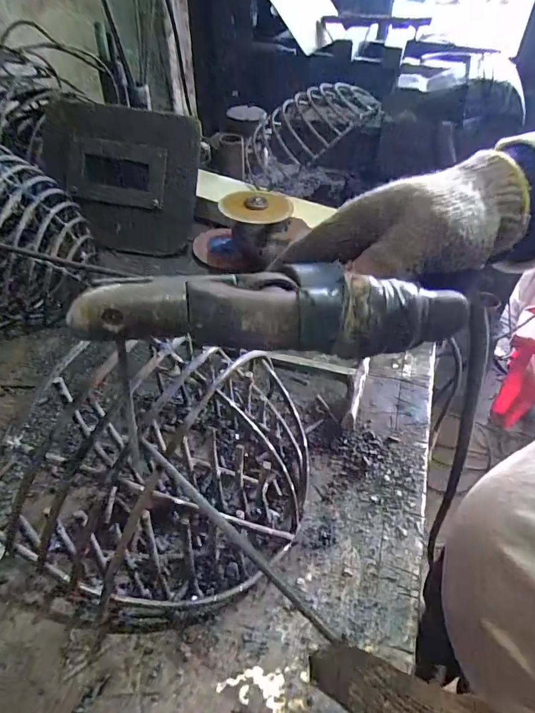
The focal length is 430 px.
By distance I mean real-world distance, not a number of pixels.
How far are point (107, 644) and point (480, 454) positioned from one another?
4.560ft

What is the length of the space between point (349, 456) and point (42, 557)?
25.0 cm

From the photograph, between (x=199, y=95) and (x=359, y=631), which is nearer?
(x=359, y=631)

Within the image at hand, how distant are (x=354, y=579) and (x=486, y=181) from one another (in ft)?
0.912

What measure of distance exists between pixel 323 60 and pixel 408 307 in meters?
1.263

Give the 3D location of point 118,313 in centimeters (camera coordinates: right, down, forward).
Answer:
(-6.4, -1.9, 18.3)

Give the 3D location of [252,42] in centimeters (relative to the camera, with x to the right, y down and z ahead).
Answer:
(-4.1, -85.1, 115.8)

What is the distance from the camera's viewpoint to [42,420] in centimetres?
40.6

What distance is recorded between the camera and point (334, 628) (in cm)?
28.8

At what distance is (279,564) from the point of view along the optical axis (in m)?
0.319

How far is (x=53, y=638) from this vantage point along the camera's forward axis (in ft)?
0.928

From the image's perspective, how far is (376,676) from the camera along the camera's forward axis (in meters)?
0.159

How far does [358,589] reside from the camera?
12.07 inches

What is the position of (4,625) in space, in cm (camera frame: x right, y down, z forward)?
(-17.7, 18.1, 28.7)

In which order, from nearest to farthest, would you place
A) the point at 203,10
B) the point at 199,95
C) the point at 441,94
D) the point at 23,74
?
the point at 441,94, the point at 23,74, the point at 203,10, the point at 199,95

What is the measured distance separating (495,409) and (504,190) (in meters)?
1.491

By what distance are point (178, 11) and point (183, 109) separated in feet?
0.902

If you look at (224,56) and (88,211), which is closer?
(88,211)

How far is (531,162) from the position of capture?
25.2 cm

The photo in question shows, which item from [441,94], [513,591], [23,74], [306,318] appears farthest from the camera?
[23,74]

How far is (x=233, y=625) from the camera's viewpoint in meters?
0.290

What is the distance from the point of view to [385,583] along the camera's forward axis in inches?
12.17

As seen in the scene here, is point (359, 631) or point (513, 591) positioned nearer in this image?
point (513, 591)
